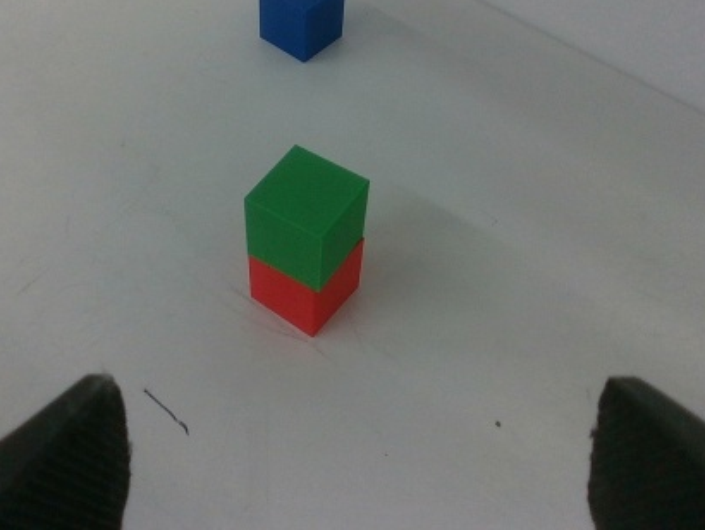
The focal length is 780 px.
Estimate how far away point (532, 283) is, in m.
0.52
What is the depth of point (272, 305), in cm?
48.3
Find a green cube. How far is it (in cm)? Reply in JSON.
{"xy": [308, 200], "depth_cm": 41.4}
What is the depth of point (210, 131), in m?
0.59
